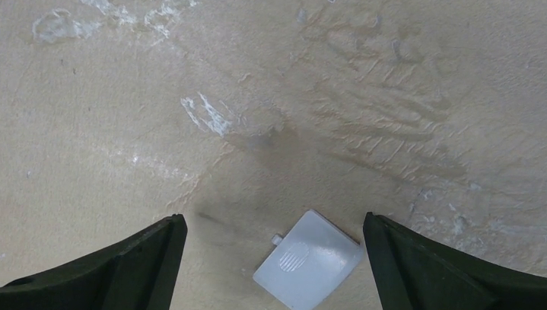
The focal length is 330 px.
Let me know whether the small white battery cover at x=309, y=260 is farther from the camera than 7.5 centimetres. yep
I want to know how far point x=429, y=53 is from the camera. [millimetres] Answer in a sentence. Measured from the camera, point x=429, y=53 is 131 millimetres away.
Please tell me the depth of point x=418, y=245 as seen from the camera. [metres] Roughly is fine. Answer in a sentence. From the lens, point x=418, y=245 is about 0.10 metres away.
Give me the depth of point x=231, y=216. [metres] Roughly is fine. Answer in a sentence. Measured from the camera, point x=231, y=216 is 0.16 metres away.
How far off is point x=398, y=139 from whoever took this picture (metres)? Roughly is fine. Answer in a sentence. Measured from the camera, point x=398, y=139 is 0.14 metres away.
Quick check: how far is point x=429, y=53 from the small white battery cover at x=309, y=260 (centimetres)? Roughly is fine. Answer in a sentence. The direct distance between point x=429, y=53 and the small white battery cover at x=309, y=260 works out to 11 centimetres.
